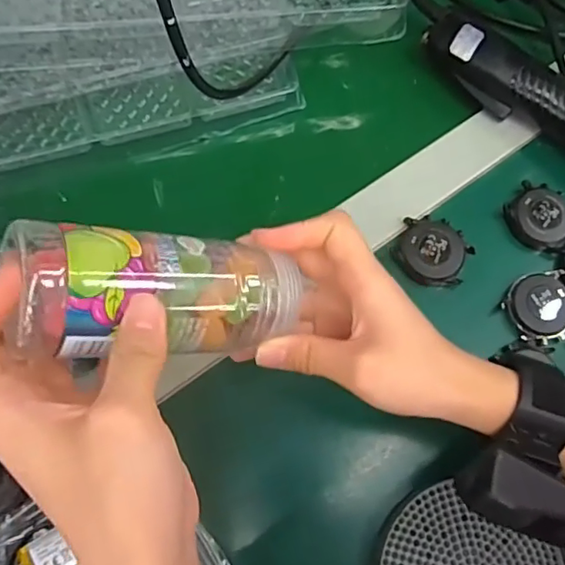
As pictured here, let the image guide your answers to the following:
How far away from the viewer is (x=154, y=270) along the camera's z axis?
0.238 m

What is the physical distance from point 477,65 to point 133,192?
260 millimetres

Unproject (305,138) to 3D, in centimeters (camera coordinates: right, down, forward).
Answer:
(2.0, -10.4, 41.9)

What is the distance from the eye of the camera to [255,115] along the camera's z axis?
413 millimetres

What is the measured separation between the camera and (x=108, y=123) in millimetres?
412

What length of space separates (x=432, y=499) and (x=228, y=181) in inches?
10.01

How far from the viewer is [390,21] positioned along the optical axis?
39.0cm

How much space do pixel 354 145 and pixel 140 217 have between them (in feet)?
0.534

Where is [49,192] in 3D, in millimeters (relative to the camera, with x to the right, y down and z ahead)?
(-152, -58, 396)

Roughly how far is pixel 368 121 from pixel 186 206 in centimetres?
14.9

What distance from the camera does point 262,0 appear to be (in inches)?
15.79

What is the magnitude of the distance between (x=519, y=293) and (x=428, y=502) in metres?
0.149

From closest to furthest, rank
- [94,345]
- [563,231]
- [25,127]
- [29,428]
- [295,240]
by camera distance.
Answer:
[29,428] < [94,345] < [295,240] < [563,231] < [25,127]

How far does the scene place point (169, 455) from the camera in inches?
8.06

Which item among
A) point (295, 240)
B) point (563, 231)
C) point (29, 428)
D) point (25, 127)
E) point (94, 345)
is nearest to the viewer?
point (29, 428)

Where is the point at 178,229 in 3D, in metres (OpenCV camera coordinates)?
(-0.069, -0.035, 0.396)

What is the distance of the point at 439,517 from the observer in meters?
0.316

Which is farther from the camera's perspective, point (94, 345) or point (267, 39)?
point (267, 39)

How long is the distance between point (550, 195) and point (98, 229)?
30.5cm

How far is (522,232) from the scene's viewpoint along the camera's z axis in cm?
37.9

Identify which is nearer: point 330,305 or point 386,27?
point 330,305

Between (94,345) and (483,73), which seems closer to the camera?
(94,345)

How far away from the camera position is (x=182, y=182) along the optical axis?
40.5cm
